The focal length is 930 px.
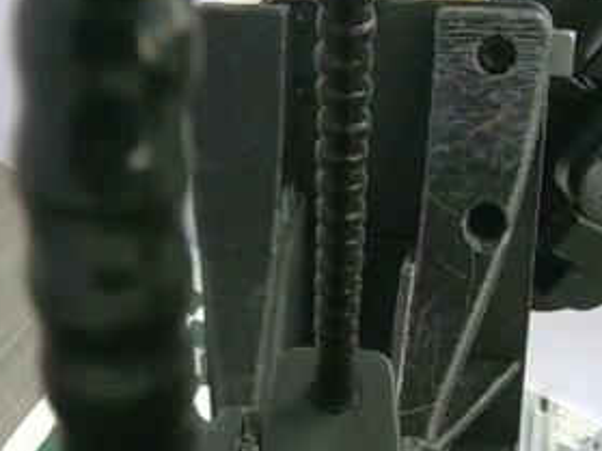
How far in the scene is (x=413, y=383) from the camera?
173 mm

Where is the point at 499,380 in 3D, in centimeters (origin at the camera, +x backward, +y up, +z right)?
(-20.0, -3.4, 4.4)

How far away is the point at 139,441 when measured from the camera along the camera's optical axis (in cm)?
4.7

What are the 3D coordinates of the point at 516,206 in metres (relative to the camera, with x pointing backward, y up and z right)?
(-0.181, 0.004, 0.042)

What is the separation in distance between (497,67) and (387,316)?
53mm

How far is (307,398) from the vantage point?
128 millimetres

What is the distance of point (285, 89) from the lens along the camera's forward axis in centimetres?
18.7

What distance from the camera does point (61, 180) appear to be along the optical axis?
45 mm

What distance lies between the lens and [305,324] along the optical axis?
178mm

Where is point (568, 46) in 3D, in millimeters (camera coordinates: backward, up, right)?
(-207, 39, 59)

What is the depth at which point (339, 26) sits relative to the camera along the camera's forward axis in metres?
0.101

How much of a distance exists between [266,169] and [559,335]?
785 millimetres

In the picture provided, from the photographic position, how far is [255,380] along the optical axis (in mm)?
177

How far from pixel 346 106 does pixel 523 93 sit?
0.276 ft

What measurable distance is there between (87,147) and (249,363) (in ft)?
0.453

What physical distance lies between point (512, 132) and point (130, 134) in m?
0.145

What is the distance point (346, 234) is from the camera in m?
0.115
